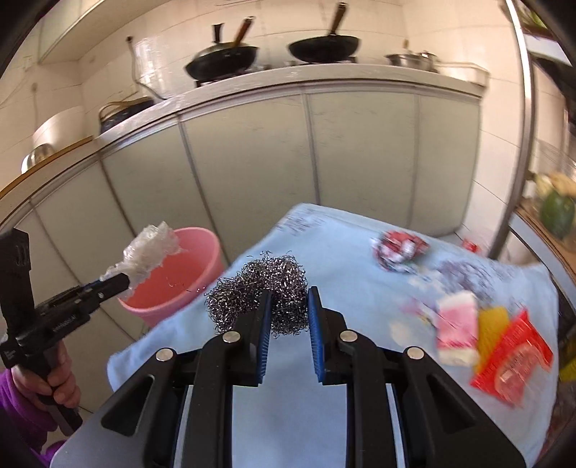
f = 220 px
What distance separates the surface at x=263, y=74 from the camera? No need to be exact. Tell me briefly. It's roughly 51 cm from the lens.
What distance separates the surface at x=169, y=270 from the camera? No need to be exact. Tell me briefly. It's roughly 46 cm from the lens.
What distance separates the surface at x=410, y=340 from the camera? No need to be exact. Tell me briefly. It's roughly 20 cm from the lens.
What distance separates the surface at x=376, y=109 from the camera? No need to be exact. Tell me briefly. It's roughly 59 cm from the lens.
